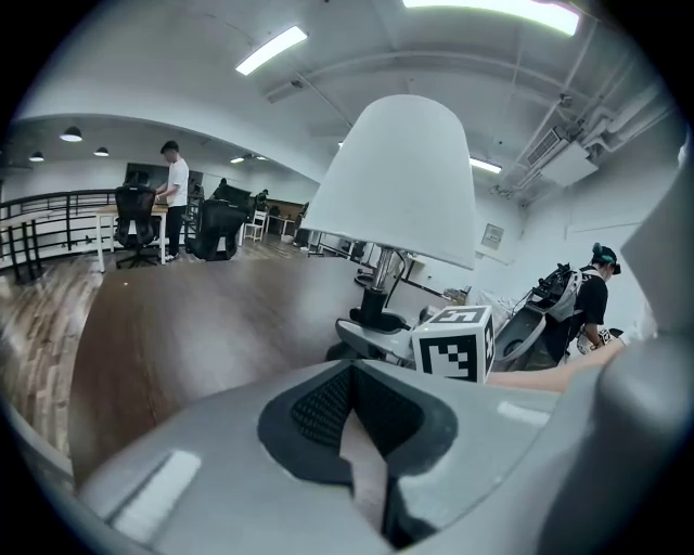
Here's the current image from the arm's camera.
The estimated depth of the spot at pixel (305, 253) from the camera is 421 centimetres.
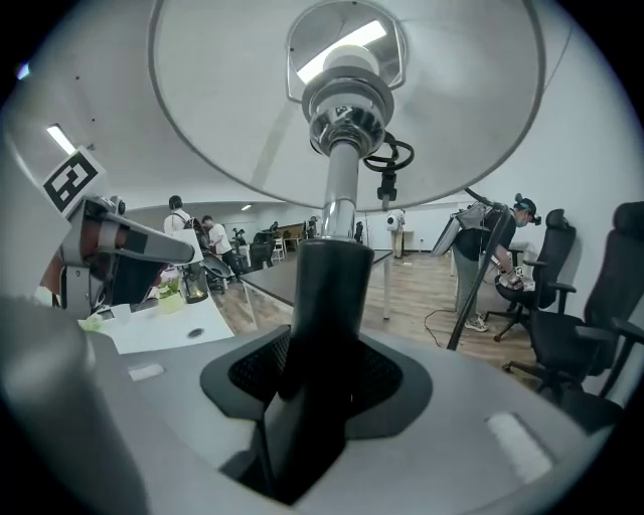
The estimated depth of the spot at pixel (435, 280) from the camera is 222 centimetres.
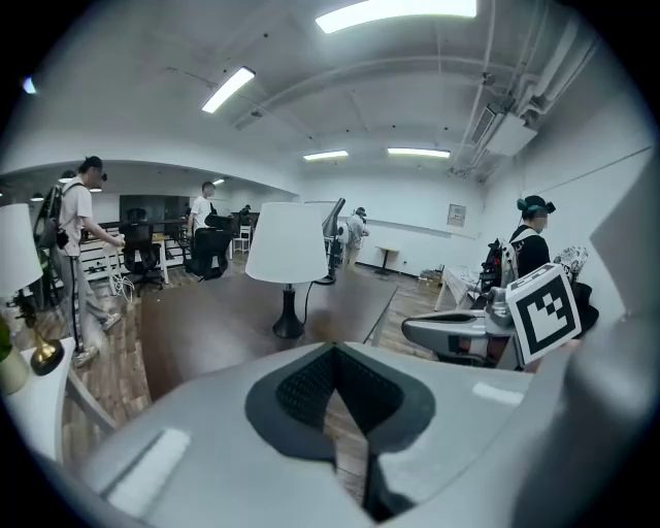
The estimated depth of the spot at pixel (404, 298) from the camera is 268 centimetres.
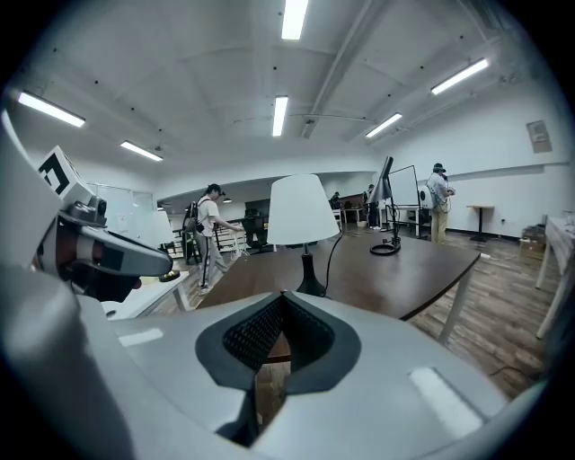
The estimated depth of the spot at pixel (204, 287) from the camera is 188 centimetres.
